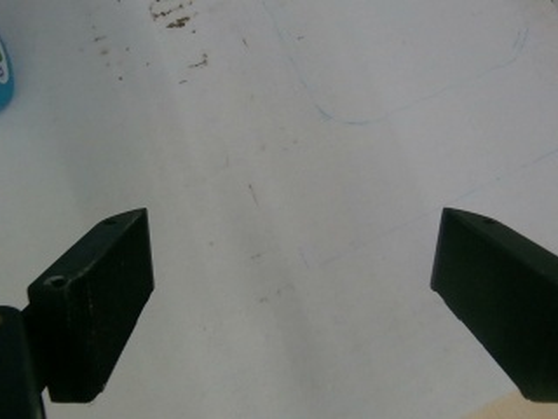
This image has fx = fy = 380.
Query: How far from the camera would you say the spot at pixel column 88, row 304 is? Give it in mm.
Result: 65 mm.
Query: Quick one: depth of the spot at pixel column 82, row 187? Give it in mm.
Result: 233 mm.
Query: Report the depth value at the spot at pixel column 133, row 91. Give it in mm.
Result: 246 mm.
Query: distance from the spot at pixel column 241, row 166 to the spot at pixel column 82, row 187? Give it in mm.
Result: 102 mm.
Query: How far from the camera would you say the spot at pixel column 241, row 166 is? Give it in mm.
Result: 247 mm.
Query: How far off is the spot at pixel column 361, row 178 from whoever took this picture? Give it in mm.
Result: 255 mm.
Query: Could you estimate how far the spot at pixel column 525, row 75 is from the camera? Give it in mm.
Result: 281 mm.
